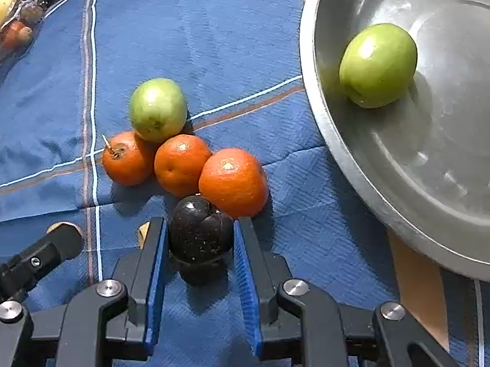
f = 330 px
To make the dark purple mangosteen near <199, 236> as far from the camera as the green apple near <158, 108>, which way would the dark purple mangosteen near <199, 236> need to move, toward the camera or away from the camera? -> away from the camera
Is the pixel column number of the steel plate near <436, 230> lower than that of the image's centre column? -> no
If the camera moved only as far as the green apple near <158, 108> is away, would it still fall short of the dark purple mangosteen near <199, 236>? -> no
